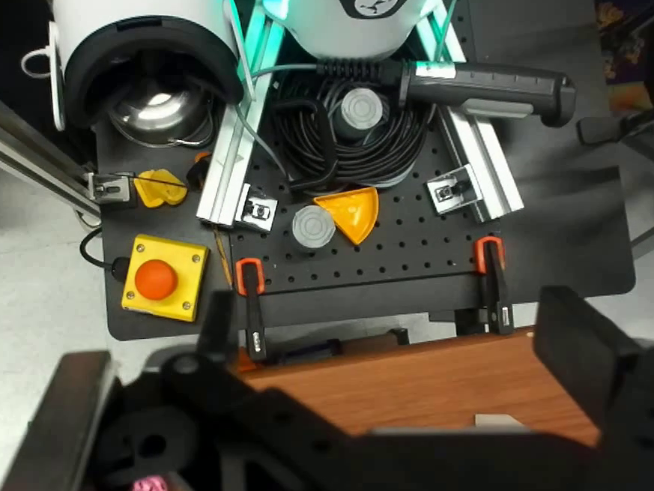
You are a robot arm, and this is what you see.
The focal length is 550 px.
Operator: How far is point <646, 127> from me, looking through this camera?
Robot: approximately 0.65 m
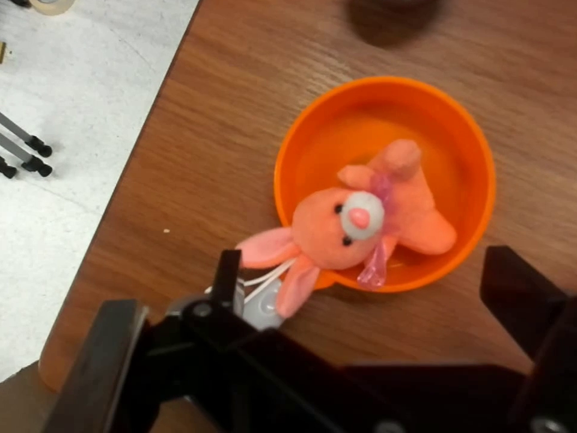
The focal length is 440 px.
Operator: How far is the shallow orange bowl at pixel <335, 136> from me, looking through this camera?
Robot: approximately 0.21 m
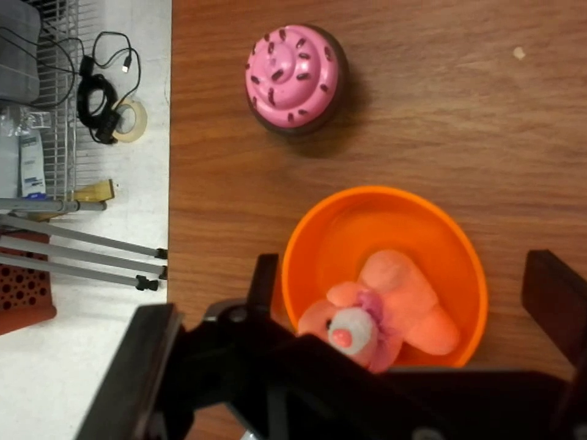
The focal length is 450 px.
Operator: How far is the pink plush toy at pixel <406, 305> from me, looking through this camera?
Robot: approximately 0.19 m
